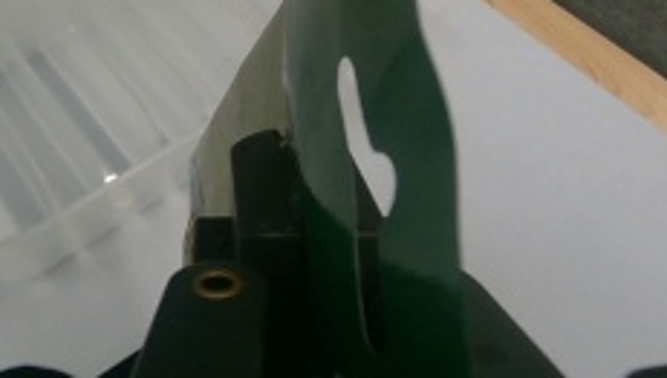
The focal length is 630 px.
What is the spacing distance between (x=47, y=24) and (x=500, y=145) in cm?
25.8

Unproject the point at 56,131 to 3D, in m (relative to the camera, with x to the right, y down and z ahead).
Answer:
(-0.144, -0.030, 0.309)

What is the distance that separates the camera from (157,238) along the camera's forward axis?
29.1 centimetres

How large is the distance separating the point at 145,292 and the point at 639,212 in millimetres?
248

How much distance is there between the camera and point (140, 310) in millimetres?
272

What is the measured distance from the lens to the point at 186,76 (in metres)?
0.341

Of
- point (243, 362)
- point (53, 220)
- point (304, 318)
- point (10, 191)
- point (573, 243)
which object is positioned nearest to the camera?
point (243, 362)

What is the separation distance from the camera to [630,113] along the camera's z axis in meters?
0.380

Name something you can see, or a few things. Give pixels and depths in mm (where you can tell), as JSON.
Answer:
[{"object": "tray", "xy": [38, 76], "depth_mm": 323}, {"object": "packet", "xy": [371, 90]}]

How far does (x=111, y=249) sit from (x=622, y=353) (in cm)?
23.2

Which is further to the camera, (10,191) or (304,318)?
(10,191)

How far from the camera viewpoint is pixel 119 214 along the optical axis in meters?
0.280

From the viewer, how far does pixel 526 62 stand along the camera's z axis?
390mm

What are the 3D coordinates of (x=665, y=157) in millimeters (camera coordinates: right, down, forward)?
(175, -18, 368)

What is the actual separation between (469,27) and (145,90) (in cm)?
20.2

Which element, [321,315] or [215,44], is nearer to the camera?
[321,315]

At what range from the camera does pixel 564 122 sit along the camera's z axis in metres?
0.369

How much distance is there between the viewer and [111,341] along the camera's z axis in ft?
0.859
